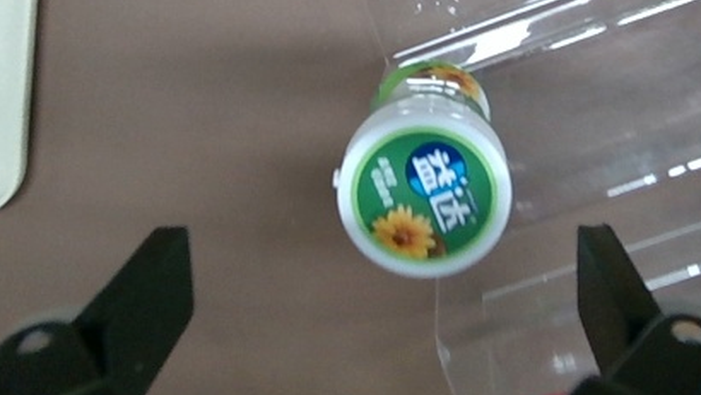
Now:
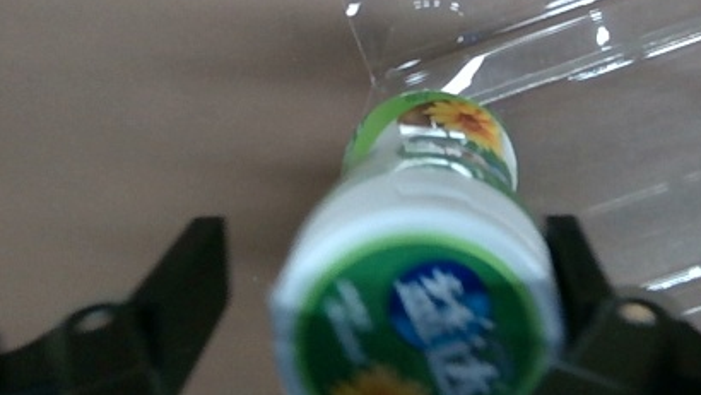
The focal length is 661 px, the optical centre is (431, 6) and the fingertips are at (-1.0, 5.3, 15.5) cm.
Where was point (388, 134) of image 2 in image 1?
[401, 85]
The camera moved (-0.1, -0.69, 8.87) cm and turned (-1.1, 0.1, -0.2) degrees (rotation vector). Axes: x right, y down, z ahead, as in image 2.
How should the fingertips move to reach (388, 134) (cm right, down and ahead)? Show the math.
Same point in image 1: (401, 85)
Lens distortion: small
Without the rotation = (401, 85) rotated by (1.1, -0.1, 0.2) degrees = (400, 72)
Disparity in y = 72 - 134 = -62 px
Pixels from centre = 72 - 6 = 66 px
Depth = (focal length * move down - pixels from centre * move ahead) / disparity = (661 * (-0.69) - 66 * 8.87) / (-62) = (-456.09 - 585.42) / (-62) = -1041.51 / (-62) = 16.8 cm
Right of the camera = (x - centre x) * depth / focal length = (388 - 431) * 16.8 / 661 = -1.1 cm
Down from the camera = (y - centre y) * depth / focal length = (134 - 6) * 16.8 / 661 = 3.3 cm
Offset = (right, down, depth) - fingertips = (-1.1, 3.3, 16.8) - (-1.0, 5.3, 15.5) = (-0.1, -2.0, 1.3) cm
If I closed now, would that point be between the fingertips? no
